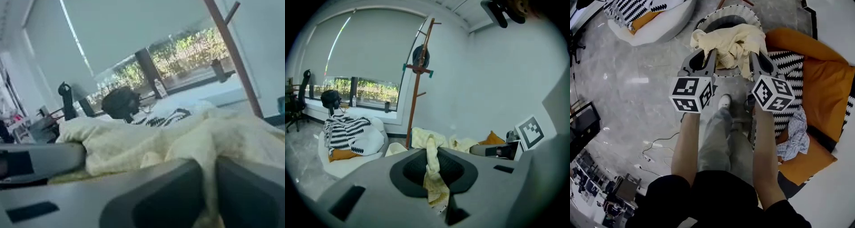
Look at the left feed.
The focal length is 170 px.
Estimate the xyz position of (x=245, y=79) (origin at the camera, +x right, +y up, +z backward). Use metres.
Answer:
(0.360, 0.114, -0.513)

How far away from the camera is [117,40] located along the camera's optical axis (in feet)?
4.890

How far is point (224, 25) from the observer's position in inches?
18.01

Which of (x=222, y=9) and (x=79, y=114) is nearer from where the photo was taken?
(x=222, y=9)

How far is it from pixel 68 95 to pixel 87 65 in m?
0.829

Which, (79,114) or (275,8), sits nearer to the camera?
(275,8)

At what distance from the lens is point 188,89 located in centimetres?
156.7

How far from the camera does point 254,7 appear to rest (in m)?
0.655

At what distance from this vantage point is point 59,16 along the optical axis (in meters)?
1.891

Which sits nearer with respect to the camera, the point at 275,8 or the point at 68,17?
the point at 275,8

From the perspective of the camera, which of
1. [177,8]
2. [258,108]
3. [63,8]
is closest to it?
[258,108]

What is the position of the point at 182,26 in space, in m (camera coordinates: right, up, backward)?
(0.241, 0.600, -1.036)

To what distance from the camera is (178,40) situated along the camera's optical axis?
134.9 cm

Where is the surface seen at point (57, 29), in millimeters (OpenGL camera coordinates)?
(-1155, 991, -2054)

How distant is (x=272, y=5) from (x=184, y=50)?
85.2 cm

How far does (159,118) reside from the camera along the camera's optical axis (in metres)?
1.354

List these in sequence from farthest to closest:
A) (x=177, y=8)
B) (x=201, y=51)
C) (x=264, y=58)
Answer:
(x=201, y=51)
(x=177, y=8)
(x=264, y=58)

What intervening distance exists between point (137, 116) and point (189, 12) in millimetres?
1116

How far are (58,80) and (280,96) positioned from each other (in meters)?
2.933

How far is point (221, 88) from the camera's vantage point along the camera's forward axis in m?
1.175

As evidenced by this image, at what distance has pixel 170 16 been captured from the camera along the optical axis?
3.408ft

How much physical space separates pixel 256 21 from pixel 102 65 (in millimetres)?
1567

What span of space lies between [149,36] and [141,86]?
27.06 inches
